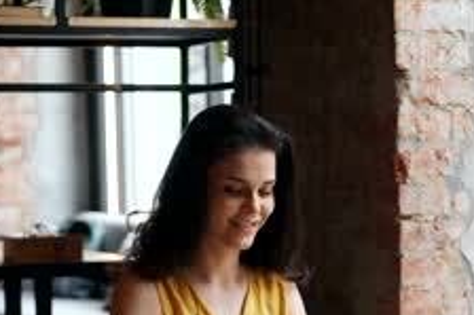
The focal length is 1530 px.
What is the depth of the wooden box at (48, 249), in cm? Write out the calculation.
Edges: (3, 250), (83, 248)
True size ≈ 27.9 cm
Size in the image = √((83 - 3)² + (250 - 248)²) = 80 px
Distance from the camera = focal length × true size / size in the image = 1530 × 27.9 / 80 = 533.6 cm
